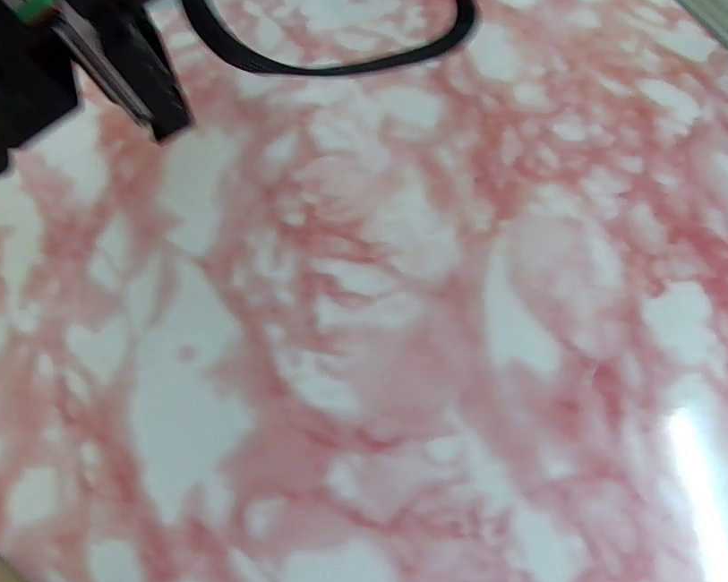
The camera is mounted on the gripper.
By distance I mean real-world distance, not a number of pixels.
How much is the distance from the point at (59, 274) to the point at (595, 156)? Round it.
Roughly 0.31 m in a straight line.
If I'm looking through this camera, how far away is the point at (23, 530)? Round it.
Its depth is about 0.22 m.
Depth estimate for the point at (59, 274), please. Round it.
I'd say 0.31 m.
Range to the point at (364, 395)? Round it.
That's 0.25 m.
